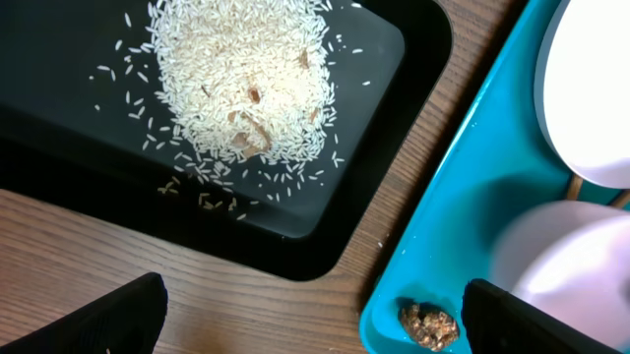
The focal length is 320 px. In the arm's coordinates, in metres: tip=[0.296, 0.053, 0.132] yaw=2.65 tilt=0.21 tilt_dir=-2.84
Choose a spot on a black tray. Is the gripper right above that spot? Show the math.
Black tray: at (75, 163)
Where the gripper would land: (286, 167)
Offset right in the picture: about -0.134 m
Offset up in the picture: about 0.007 m
Picture right, in the arm's axes = (cos(yaw), sin(yaw)) = (cos(2.65), sin(2.65)) = (-0.882, 0.472)
Picture up, in the arm's axes = (-sin(yaw), cos(yaw)) = (-0.472, -0.882)
Move = offset right * picture right + offset up * picture up = -0.134 * (-0.882, 0.472) + 0.007 * (-0.472, -0.882) = (0.115, -0.069) m
Target = tip + move = (0.296, 0.053) + (0.115, -0.069) = (0.411, -0.016) m
Length of the move = sqrt(0.115^2 + (-0.069)^2) = 0.134 m
Lined up (within 0.02 m)? 0.134 >= 0.02, so no
